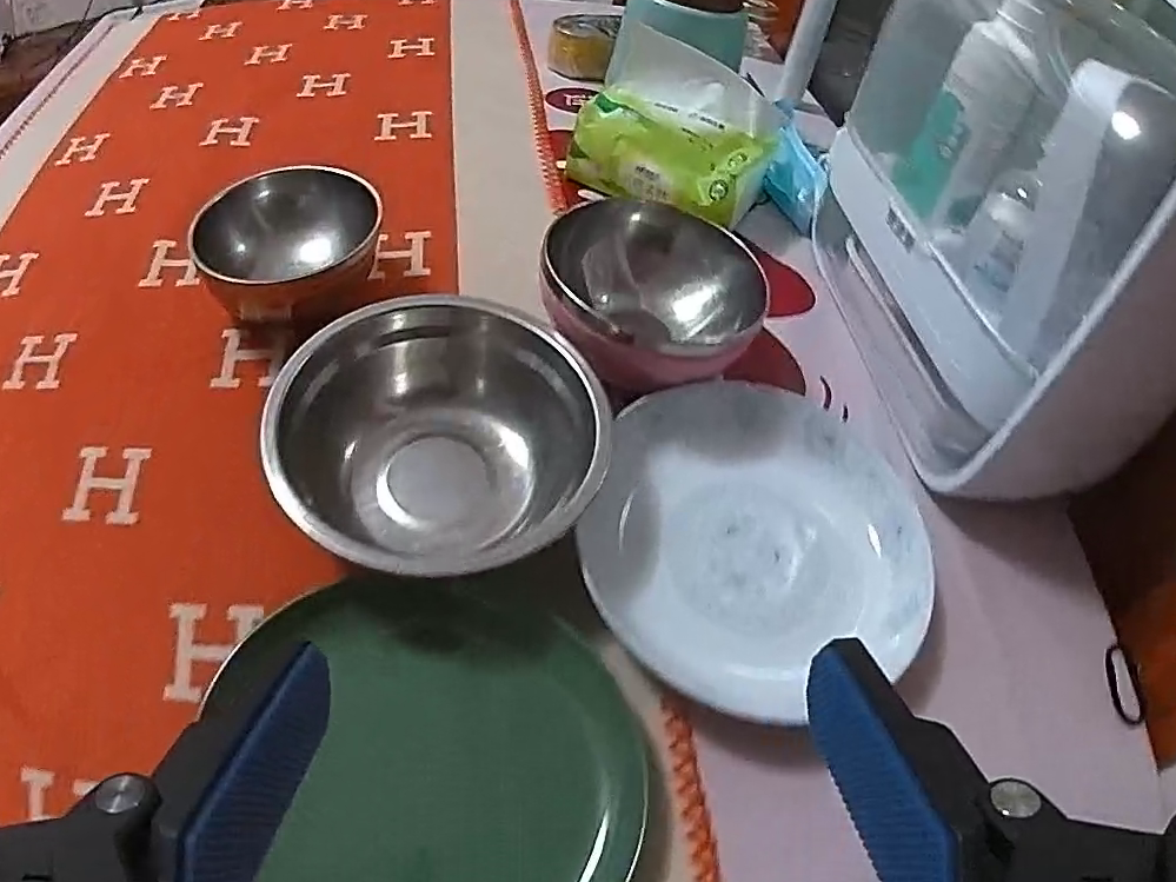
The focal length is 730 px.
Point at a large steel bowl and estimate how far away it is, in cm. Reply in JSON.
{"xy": [437, 438], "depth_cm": 35.5}
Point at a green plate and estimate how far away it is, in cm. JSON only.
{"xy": [463, 831], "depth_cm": 24.8}
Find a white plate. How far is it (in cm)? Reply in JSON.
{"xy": [744, 534], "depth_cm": 34.1}
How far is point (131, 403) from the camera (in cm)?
34.8
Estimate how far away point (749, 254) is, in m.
0.38
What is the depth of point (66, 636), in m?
0.27
